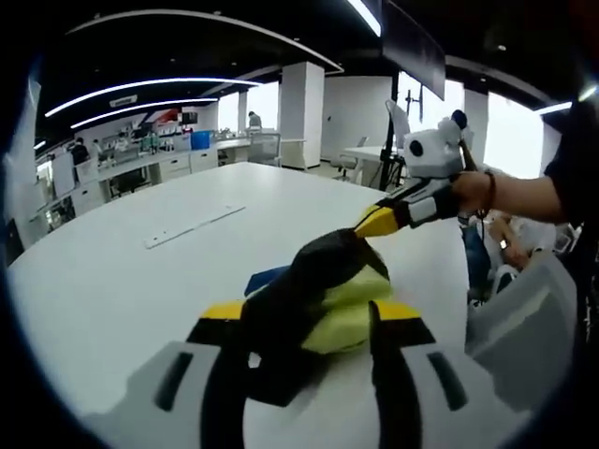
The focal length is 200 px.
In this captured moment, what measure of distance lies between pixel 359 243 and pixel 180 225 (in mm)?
442

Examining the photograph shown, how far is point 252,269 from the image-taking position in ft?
1.036

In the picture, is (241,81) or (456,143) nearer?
(456,143)

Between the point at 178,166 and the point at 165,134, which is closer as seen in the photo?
the point at 178,166

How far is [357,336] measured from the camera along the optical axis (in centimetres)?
16.0

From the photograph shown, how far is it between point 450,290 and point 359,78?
17.279 feet

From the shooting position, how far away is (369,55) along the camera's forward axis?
2967 millimetres

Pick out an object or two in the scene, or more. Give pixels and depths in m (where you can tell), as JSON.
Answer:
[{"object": "blue template", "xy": [265, 277]}, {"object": "thin pale strip", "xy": [194, 224], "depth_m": 0.435}, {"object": "white counter", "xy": [122, 271]}]

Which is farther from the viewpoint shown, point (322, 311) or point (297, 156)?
point (297, 156)

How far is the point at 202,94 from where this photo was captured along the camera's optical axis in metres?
4.934

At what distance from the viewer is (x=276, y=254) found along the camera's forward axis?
0.358 meters

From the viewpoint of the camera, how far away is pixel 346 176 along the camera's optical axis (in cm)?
324.8

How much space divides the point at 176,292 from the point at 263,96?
6040mm

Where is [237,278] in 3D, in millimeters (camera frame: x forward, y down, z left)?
(293, 93, 113)

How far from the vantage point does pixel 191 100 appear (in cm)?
481.2

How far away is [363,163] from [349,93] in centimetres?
297.1

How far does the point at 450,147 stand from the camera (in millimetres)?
185

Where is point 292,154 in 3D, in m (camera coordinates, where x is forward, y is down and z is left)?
(3.865, -1.332, 0.312)
